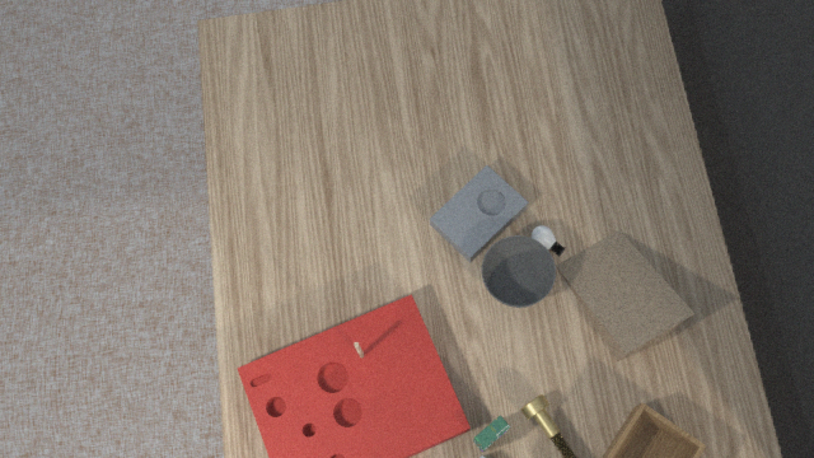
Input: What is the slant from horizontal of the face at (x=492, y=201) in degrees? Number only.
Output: 0
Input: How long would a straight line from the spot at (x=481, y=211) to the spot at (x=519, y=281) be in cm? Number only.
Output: 9.4
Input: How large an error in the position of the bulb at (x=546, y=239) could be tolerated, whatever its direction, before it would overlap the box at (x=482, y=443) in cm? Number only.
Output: 20.2
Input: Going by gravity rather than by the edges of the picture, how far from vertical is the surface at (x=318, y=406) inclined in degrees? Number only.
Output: 90
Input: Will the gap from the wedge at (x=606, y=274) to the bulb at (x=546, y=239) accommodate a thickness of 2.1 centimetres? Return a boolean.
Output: False
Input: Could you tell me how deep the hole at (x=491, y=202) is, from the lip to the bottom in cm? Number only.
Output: 0.7
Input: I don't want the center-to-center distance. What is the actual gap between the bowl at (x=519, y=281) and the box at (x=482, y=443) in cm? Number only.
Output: 12.2
